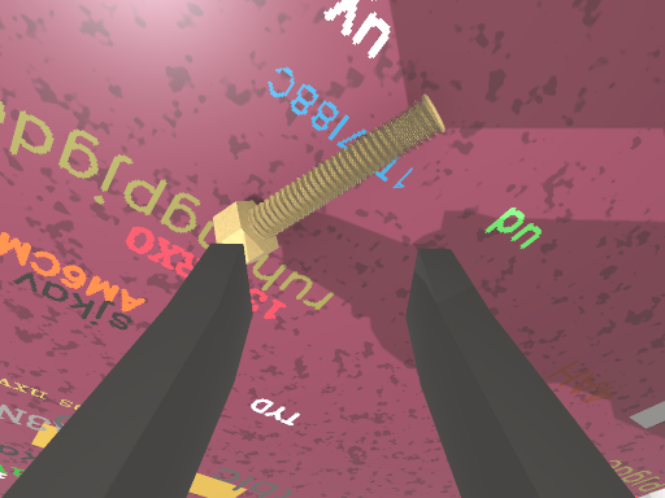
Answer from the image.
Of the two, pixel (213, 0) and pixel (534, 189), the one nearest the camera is pixel (213, 0).
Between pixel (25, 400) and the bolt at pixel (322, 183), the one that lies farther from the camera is pixel (25, 400).
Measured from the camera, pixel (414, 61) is 85 mm away.
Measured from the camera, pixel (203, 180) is 102 mm away.
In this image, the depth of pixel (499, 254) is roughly 116 mm.
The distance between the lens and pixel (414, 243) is 113 mm.
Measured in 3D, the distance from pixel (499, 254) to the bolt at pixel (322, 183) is 63 mm.
